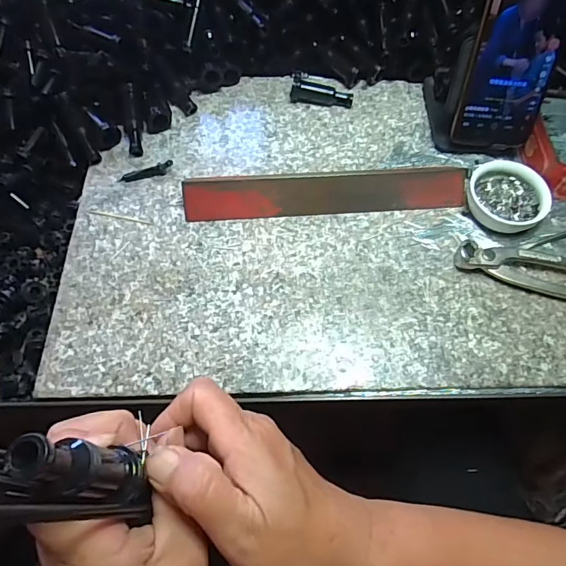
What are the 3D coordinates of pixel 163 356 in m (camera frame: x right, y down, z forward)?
(-0.093, 0.057, 0.362)

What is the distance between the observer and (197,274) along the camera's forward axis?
0.395 m

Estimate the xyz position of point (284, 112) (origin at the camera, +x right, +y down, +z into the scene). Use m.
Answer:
(0.003, -0.184, 0.488)

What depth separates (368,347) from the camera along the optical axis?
0.363 meters

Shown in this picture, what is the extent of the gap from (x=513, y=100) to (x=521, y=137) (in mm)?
40

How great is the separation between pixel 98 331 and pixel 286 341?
0.494ft

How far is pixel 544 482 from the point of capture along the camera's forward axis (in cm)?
80.3

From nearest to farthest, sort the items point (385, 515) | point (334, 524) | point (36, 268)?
point (334, 524)
point (385, 515)
point (36, 268)

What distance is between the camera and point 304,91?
48.4 centimetres

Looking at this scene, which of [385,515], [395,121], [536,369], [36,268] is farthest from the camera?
[395,121]

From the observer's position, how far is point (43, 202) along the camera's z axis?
1.427 ft

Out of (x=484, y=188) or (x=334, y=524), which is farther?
(x=484, y=188)

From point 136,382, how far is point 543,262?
0.356 meters

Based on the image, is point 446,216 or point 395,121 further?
point 395,121

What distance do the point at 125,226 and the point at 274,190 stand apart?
0.139m

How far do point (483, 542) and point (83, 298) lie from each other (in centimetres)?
33.5

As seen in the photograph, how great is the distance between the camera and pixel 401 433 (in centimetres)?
59.9

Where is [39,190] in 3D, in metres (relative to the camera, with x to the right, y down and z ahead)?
(-0.226, -0.087, 0.435)

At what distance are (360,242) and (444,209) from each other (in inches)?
3.72

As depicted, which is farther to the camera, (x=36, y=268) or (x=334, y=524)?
(x=36, y=268)

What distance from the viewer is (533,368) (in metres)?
0.356

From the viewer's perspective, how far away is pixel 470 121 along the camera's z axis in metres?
0.429

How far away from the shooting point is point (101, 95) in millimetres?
457
